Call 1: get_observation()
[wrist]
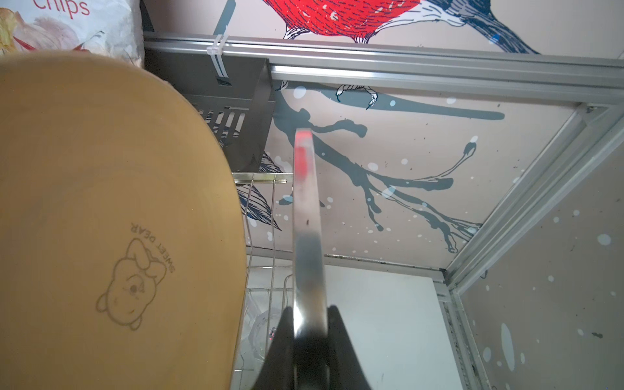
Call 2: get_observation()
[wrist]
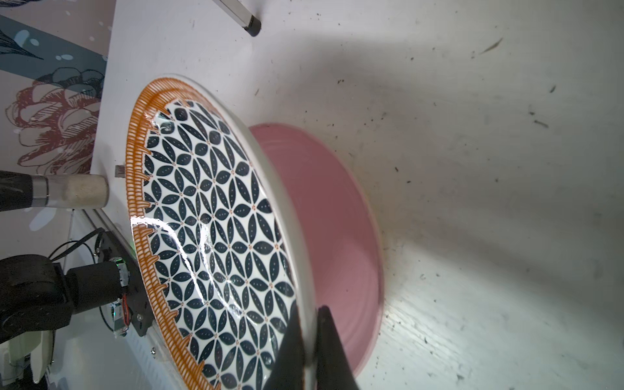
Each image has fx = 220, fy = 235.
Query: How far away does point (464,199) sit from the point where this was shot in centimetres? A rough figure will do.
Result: approximately 14 cm
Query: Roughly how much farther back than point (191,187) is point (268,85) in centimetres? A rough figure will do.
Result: approximately 5 cm
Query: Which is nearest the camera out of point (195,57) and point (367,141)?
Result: point (367,141)
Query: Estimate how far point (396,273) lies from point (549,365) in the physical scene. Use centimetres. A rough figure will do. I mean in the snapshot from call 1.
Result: approximately 26 cm
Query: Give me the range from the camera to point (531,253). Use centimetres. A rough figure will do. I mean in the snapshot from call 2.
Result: approximately 12 cm
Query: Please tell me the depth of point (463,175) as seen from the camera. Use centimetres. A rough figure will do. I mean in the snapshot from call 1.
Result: approximately 37 cm
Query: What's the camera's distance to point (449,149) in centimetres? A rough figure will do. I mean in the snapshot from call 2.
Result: approximately 14 cm
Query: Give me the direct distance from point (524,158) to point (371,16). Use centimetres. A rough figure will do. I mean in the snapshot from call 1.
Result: approximately 30 cm
